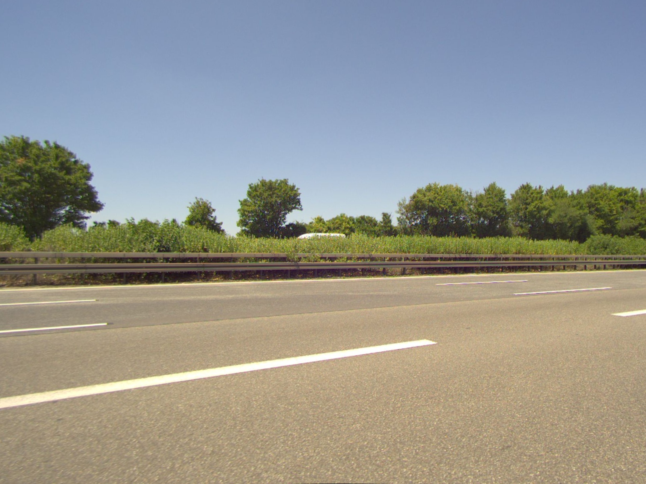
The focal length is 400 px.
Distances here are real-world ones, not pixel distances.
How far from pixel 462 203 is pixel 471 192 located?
240 inches

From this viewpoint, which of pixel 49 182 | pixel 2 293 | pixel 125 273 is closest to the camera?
pixel 2 293

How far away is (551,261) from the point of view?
1062 inches

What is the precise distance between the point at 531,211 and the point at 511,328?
2461 inches

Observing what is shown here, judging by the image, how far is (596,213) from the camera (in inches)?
2826

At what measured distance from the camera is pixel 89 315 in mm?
8506

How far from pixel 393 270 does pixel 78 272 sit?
14522 mm

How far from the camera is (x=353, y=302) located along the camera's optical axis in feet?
34.2

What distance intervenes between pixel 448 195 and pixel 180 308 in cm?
4766

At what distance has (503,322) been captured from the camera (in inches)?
309

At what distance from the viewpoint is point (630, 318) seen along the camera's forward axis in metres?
8.36

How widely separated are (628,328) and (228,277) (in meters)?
13.9

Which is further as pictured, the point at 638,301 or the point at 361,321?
the point at 638,301

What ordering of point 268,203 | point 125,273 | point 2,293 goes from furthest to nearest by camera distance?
point 268,203 → point 125,273 → point 2,293

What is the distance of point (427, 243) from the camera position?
73.2 feet

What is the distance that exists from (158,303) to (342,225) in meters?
36.8

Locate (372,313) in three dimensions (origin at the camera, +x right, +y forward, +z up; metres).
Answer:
(1.10, 8.84, -1.55)

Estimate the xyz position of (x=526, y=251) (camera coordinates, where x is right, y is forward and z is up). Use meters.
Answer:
(13.90, 26.47, -0.61)

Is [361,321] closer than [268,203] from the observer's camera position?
Yes

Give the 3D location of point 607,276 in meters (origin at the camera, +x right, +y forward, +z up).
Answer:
(14.70, 19.77, -1.73)

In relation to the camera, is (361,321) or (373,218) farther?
(373,218)

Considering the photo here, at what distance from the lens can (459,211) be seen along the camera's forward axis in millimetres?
54753

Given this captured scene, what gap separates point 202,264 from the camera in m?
16.4
